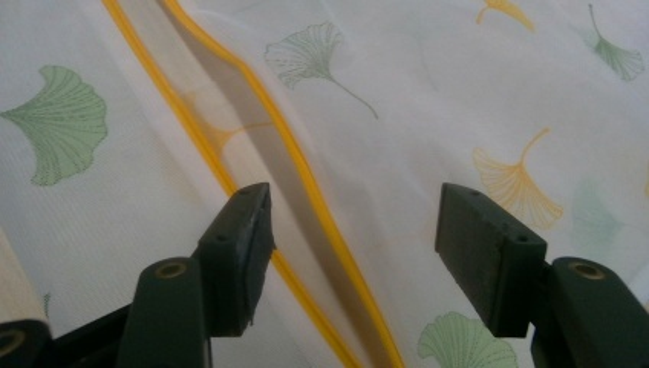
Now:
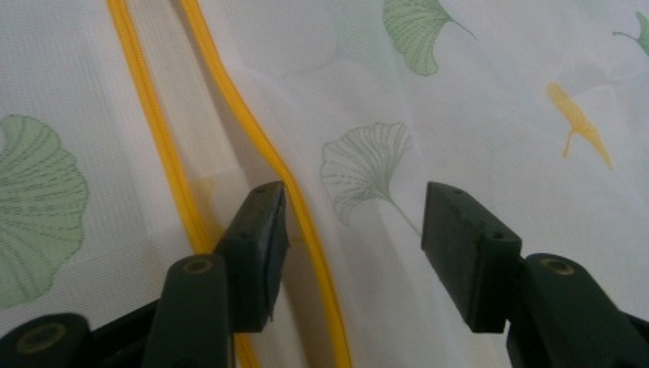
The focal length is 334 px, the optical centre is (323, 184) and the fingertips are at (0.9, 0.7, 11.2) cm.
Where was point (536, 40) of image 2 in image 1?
out of view
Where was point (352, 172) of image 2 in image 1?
[293, 57]
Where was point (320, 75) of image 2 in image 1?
[260, 3]
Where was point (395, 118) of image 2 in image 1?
[323, 19]
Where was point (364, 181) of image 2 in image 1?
[304, 63]
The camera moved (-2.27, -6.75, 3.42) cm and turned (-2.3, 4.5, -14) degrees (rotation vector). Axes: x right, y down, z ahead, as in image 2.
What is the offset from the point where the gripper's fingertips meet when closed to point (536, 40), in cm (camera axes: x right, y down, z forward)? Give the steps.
In image 1: out of view, so can't triangulate
Depth ~ 19.5 cm
Right of the camera ~ 12.6 cm
Down from the camera ~ -8.5 cm
From the fingertips = (right, down, depth) - fingertips = (12.6, -8.5, 19.5) - (0.9, 0.7, 11.2) = (11.7, -9.2, 8.3) cm
If I closed now, would that point be between the fingertips? no
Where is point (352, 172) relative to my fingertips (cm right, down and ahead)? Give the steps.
In image 1: (293, 57)
Lens distortion: small
With the camera's turn undone = (293, 57) rotated by (2.3, -4.5, 14) degrees = (300, 34)
Shift in y = 34 - 172 = -138 px
Pixels from centre = 34 - 184 = -150 px
Depth = (focal length * move down - pixels from centre * move ahead) / shift = (334 * (-6.75) - (-150) * 3.42) / (-138) = (-2254.5 - (-513)) / (-138) = -1741.5 / (-138) = 12.6 cm
Right of the camera = (x - centre x) * depth / focal length = (352 - 323) * 12.6 / 334 = 1.1 cm
Down from the camera = (y - centre y) * depth / focal length = (172 - 184) * 12.6 / 334 = -0.5 cm
From the fingertips = (right, down, depth) - fingertips = (1.1, -0.5, 12.6) - (0.9, 0.7, 11.2) = (0.2, -1.2, 1.4) cm
If I closed now, would that point be between the fingertips? no
